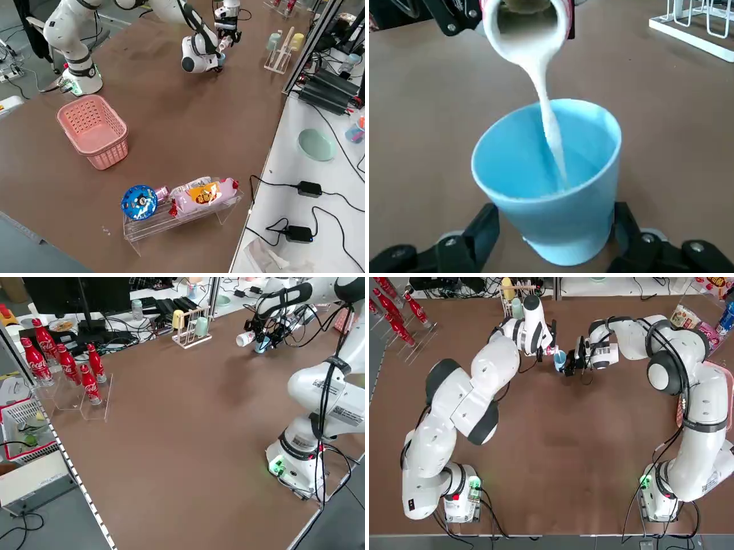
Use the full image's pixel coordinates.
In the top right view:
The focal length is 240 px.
To point right at the blue ceramic cup seen at (551, 185), I need to shift 0.6 cm left and 0.7 cm up.
The fingertips would draw even with the blue ceramic cup seen at (551, 185) after a forward move of 2.3 cm.
